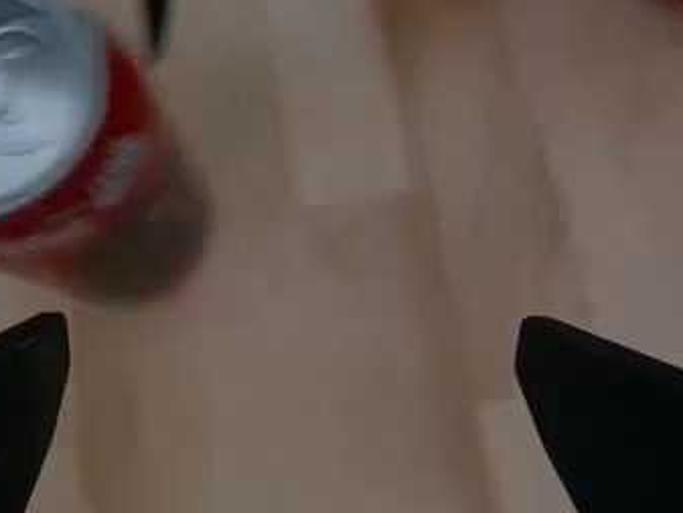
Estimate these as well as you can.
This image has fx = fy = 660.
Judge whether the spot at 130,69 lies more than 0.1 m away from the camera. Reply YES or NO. YES
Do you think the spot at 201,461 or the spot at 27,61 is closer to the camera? the spot at 27,61
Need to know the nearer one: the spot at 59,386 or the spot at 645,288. the spot at 59,386
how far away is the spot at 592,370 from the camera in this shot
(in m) 0.095 m
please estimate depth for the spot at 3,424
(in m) 0.078 m
